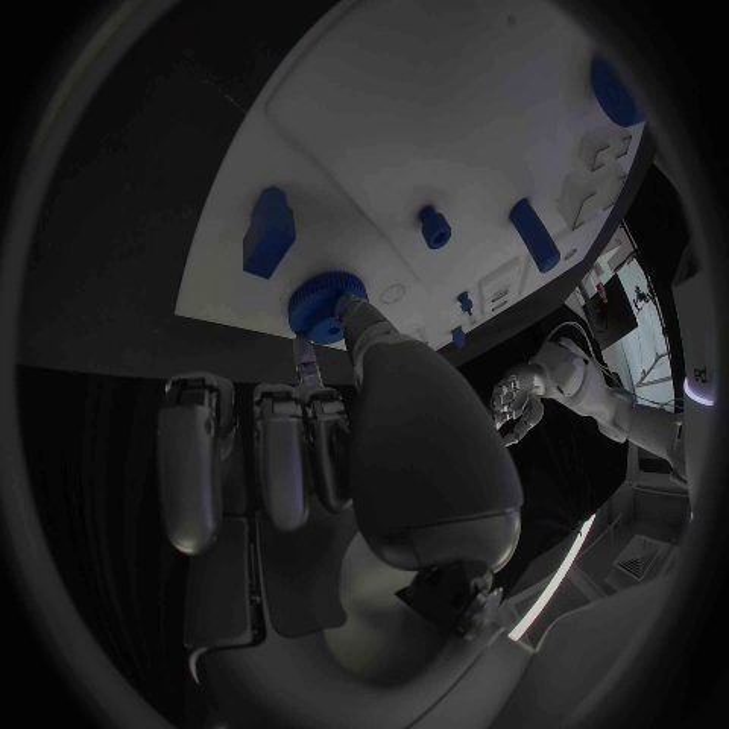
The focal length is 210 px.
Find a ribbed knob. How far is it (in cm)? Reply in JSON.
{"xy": [321, 298], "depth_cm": 12.5}
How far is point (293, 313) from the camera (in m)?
0.129
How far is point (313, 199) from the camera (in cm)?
8.0
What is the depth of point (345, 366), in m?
0.295
